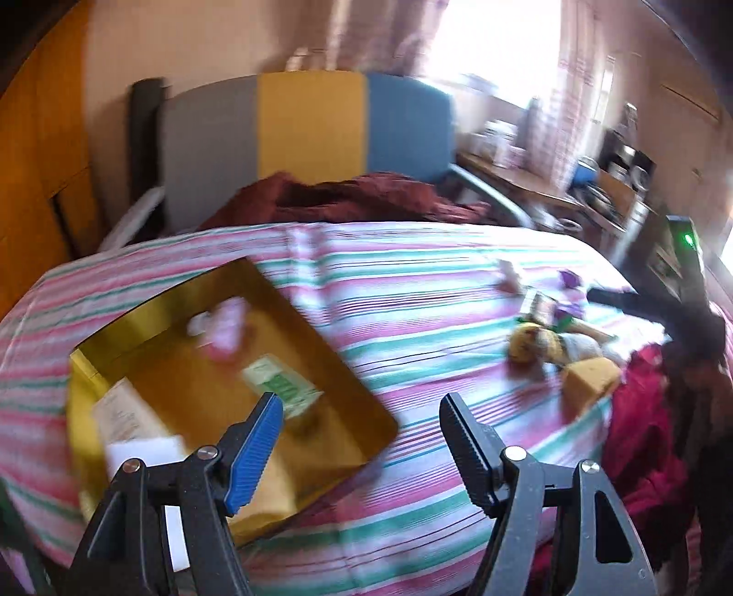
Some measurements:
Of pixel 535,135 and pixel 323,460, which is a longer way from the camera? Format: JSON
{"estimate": "pixel 535,135"}
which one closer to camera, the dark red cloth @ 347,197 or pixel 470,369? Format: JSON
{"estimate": "pixel 470,369"}
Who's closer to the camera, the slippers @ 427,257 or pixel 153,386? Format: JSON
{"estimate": null}
